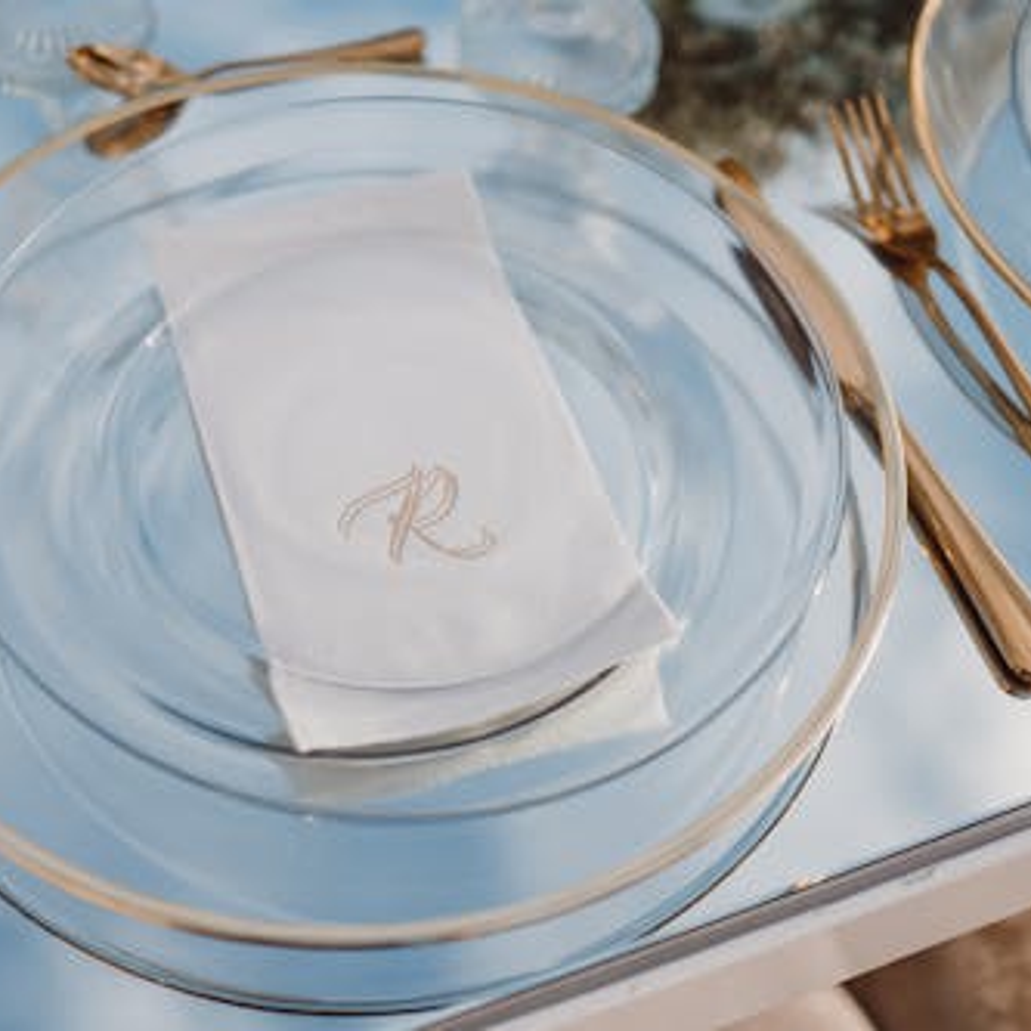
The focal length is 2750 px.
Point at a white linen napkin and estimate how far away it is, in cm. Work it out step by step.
Position in the image: (394, 465)
Edge pixels: (277, 205), (506, 713)
Size in the image = √((506 - 277)² + (713 - 205)²) = 557 px
Physical size ≈ 17.6 cm
Depth = focal length · physical size / size in the image = 2750 · 17.6 / 557 = 86.9 cm
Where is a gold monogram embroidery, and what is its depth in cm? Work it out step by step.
Position in the image: (419, 512)
Edge pixels: (348, 503), (496, 537)
Size in the image = √((496 - 348)² + (537 - 503)²) = 152 px
Physical size ≈ 4.8 cm
Depth = focal length · physical size / size in the image = 2750 · 4.8 / 152 = 86.8 cm
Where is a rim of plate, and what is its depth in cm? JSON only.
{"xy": [435, 927], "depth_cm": 75.4}
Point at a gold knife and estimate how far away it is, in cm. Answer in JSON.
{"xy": [936, 512], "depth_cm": 89.5}
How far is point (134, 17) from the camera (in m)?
1.016
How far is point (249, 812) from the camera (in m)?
0.792
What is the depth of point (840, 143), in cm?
98.3
